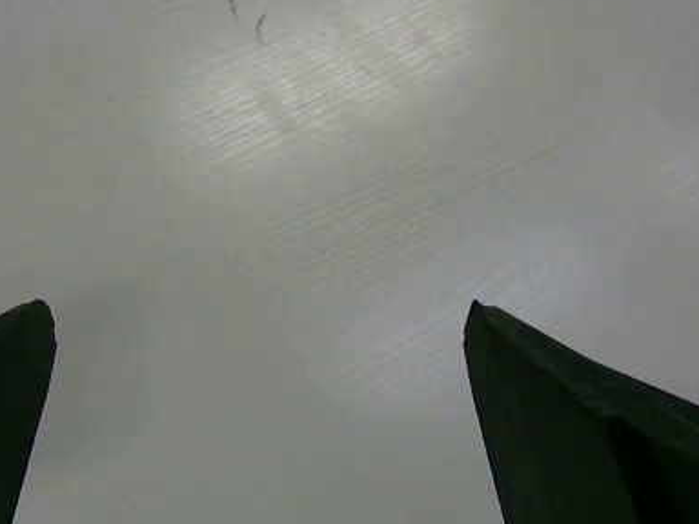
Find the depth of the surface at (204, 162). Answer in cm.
~32.1 cm
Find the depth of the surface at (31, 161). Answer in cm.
~29.2 cm
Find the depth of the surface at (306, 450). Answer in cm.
~35.9 cm
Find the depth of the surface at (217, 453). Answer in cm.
~34.2 cm
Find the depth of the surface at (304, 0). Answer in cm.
~32.9 cm
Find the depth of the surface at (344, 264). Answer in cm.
~35.3 cm
